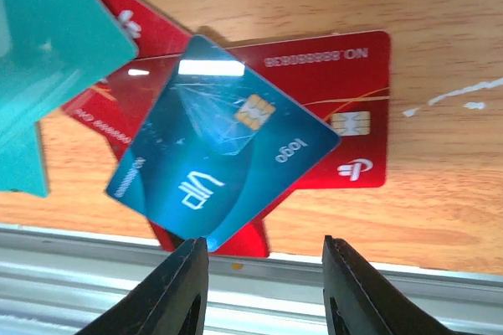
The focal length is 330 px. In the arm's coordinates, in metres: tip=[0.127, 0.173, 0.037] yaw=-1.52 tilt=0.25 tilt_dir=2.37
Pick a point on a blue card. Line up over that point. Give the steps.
Blue card: at (223, 141)
Going straight down, the gripper lands at: (279, 188)
Offset right in the image ≈ -0.019 m
Offset up in the image ≈ 0.019 m
Image right, in the arm's axes = (cos(yaw), sin(yaw)) = (cos(-1.52), sin(-1.52)) = (0.051, -0.999)
Image up, in the arm's axes = (-sin(yaw), cos(yaw)) = (0.999, 0.051)
Move = offset right · image right + offset up · image up = -0.019 · (0.051, -0.999) + 0.019 · (0.999, 0.051) = (0.018, 0.020) m
Target = tip + move = (0.127, 0.173) + (0.018, 0.020) = (0.145, 0.193) m
Length of the move = √(0.018² + 0.020²) = 0.027 m
Lined up before the move (within 0.02 m)? 0.027 ≥ 0.02, so no
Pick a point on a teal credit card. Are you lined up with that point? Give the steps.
Teal credit card: at (61, 41)
Going straight down, the gripper lands at: (279, 188)
Offset right in the image ≈ -0.065 m
Offset up in the image ≈ 0.051 m
Image right, in the arm's axes = (cos(yaw), sin(yaw)) = (cos(-1.52), sin(-1.52)) = (0.051, -0.999)
Image up, in the arm's axes = (-sin(yaw), cos(yaw)) = (0.999, 0.051)
Move = offset right · image right + offset up · image up = -0.065 · (0.051, -0.999) + 0.051 · (0.999, 0.051) = (0.048, 0.068) m
Target = tip + move = (0.127, 0.173) + (0.048, 0.068) = (0.175, 0.241) m
Length of the move = √(0.048² + 0.068²) = 0.083 m
Lined up (within 0.02 m)? 0.083 ≥ 0.02, so no
